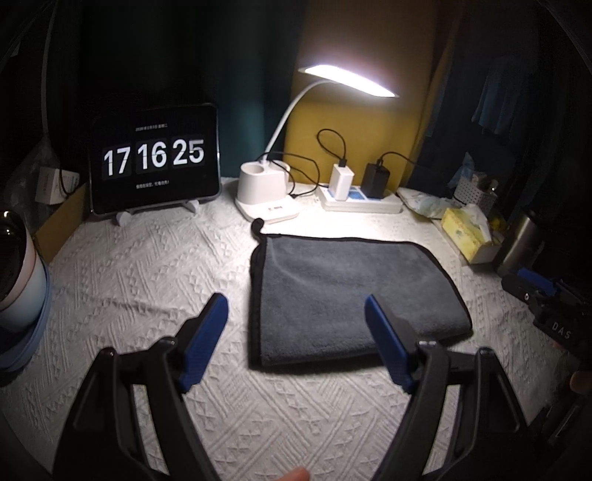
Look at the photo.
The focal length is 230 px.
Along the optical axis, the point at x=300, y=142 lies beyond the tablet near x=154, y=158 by 110mm.
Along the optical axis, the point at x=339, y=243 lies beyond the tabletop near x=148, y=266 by 94mm.
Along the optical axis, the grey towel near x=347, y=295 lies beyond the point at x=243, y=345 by 59mm.
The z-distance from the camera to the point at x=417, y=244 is 374mm.
